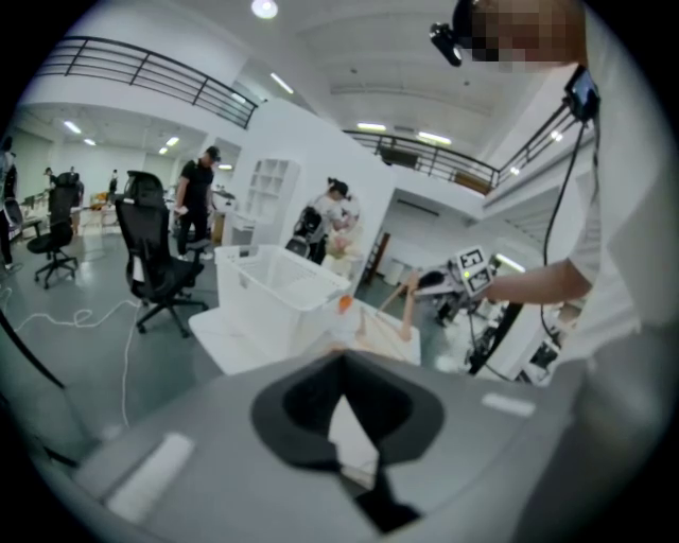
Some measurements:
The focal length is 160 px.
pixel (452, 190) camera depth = 2.72 m
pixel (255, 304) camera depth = 0.34 m
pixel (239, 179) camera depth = 3.04 m
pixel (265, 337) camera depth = 0.35 m
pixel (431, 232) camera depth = 3.97 m
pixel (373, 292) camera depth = 3.39 m
